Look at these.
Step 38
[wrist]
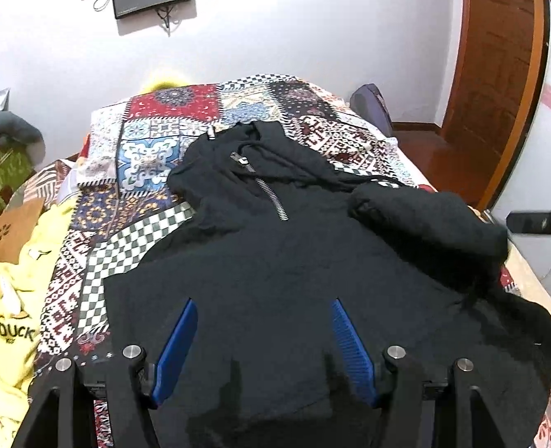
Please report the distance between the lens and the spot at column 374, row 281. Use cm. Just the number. 25.0
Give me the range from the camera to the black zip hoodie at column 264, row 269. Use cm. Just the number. 26.4
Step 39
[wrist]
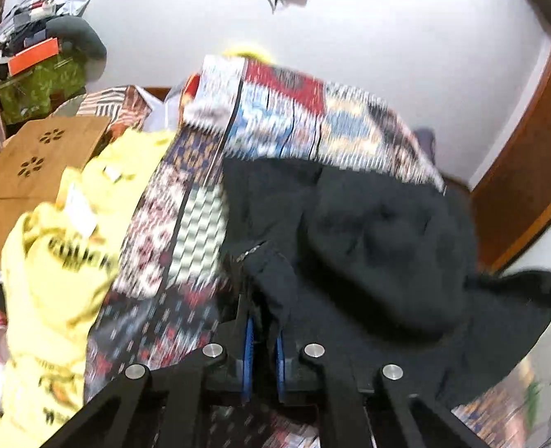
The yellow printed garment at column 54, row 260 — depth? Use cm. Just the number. 20.8
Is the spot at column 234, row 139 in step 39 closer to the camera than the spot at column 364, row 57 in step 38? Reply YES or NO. YES.
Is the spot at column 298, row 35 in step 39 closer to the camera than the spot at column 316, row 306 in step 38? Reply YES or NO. NO.
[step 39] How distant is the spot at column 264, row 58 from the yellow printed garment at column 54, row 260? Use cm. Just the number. 135.2
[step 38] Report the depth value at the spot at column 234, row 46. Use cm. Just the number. 108.0
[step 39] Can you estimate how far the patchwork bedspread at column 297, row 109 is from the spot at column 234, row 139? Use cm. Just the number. 19.0
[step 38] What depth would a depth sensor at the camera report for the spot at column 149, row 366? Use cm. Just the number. 6.5
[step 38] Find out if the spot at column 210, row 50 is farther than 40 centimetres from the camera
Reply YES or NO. YES.
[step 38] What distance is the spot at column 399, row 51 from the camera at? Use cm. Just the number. 125.8
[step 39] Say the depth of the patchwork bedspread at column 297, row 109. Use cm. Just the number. 56.4
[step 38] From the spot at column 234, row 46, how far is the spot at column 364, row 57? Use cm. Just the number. 79.9
